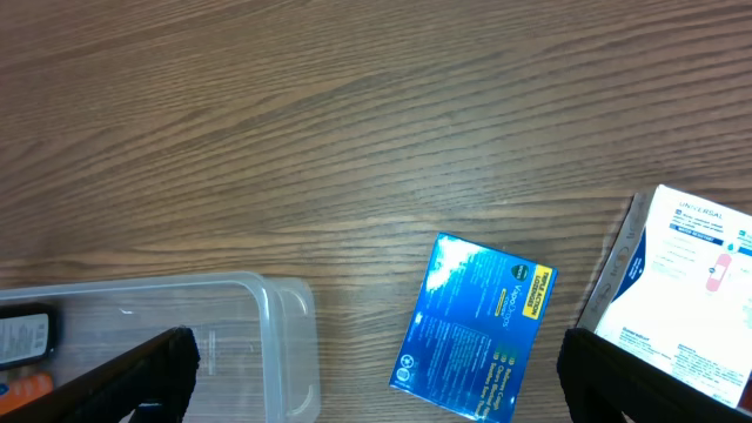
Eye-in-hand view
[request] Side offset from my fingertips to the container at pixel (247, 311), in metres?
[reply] Left 0.106 m.
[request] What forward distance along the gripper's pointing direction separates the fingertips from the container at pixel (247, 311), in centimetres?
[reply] Around 18.2 cm.
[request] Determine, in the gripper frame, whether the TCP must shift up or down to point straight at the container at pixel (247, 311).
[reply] Down.
